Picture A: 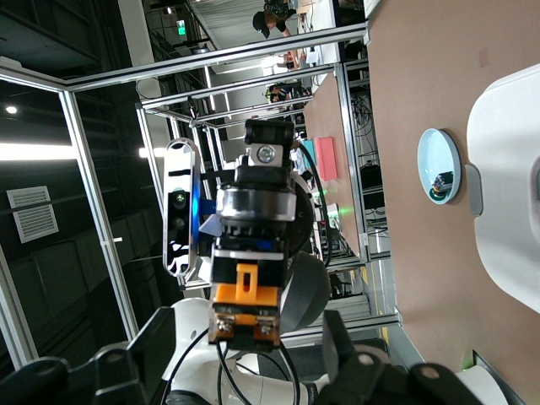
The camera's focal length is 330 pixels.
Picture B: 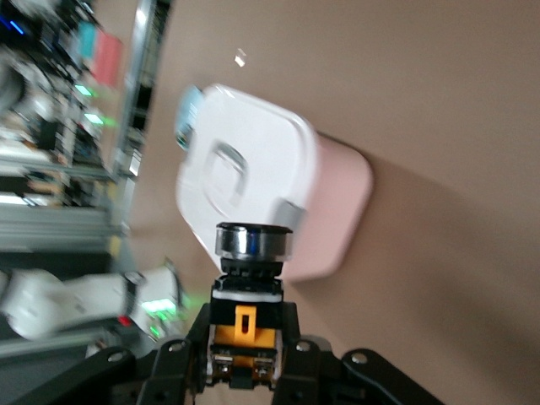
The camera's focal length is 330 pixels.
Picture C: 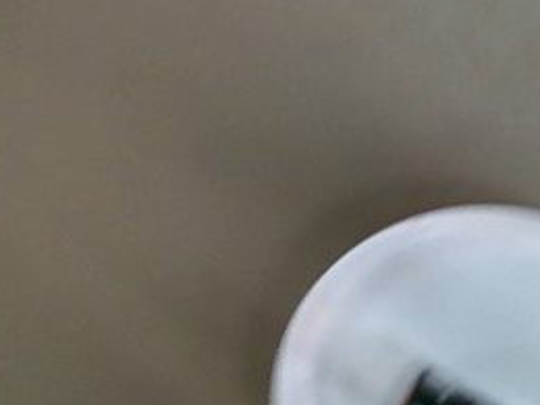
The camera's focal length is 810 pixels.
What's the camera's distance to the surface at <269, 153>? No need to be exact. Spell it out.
Fifteen inches.

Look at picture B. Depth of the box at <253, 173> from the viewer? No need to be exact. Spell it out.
Sixteen inches.

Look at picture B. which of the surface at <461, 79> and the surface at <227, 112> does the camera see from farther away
The surface at <227, 112>.

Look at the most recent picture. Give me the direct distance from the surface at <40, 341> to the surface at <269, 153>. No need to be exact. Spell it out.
Six inches.

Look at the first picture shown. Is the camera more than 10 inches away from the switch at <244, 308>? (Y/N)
N.

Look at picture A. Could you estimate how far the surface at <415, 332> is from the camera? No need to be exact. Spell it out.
Forty-six inches.

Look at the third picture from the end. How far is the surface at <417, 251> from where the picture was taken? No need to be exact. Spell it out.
Forty-one inches.

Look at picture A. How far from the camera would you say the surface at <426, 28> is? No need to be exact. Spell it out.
Twenty-nine inches.

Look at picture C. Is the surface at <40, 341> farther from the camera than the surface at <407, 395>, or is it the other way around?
The surface at <40, 341>.

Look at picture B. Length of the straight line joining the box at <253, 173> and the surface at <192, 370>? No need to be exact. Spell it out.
Twelve inches.

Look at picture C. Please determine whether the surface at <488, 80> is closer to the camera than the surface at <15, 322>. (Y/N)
Y.

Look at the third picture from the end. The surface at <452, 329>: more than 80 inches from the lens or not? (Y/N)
N.

